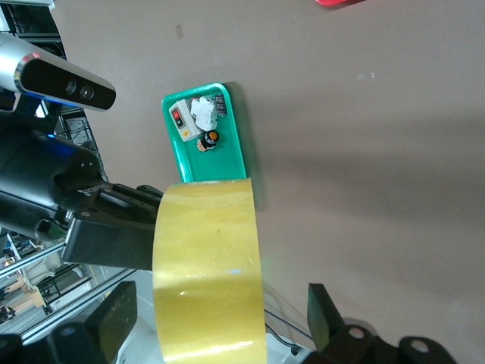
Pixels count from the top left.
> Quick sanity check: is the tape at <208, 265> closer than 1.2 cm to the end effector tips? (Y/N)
N
